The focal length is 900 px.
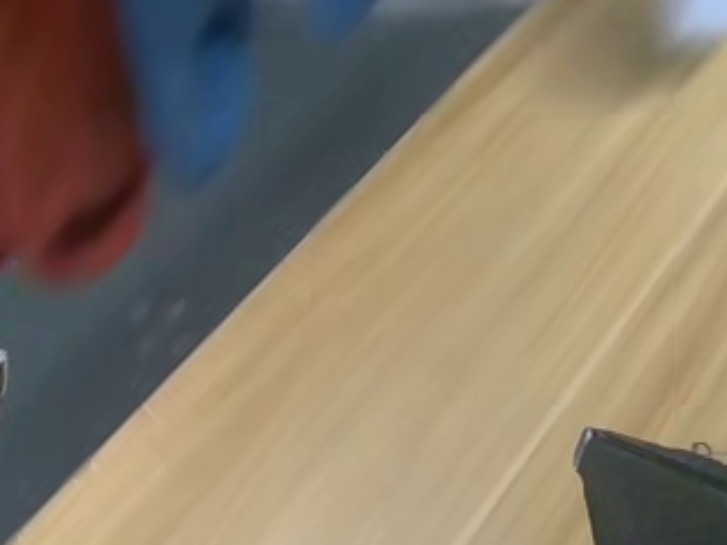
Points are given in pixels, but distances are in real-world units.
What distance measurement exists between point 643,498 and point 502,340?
212 mm

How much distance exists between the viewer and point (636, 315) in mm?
317

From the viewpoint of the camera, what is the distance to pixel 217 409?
0.950 feet

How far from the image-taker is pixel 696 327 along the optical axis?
0.316 metres

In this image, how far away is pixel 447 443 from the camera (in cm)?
28.9

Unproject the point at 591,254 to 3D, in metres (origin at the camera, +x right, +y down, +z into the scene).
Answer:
(0.077, -0.006, 0.328)

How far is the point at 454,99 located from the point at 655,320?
112 millimetres

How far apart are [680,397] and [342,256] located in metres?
0.119

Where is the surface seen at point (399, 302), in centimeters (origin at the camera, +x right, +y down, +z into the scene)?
(1.1, 1.0, 31.4)

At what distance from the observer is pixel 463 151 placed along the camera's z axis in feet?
1.141

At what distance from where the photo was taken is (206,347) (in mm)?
302

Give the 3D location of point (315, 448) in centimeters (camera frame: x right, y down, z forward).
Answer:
(-1.6, 5.6, 28.5)

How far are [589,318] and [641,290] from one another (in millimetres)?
21

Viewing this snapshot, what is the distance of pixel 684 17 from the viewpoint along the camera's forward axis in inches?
13.82

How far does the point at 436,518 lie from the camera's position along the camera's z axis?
276mm

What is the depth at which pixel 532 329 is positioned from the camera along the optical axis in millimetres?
312

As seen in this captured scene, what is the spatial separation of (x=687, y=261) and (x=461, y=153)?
87 millimetres
